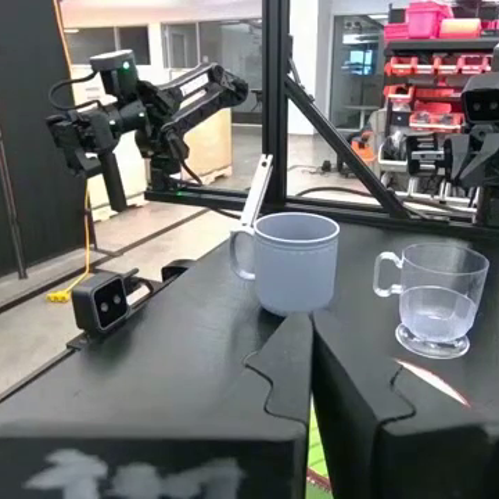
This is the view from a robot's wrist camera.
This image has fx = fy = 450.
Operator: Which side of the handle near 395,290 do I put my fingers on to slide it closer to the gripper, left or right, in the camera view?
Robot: right
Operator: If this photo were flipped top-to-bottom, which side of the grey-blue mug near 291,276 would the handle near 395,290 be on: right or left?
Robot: right
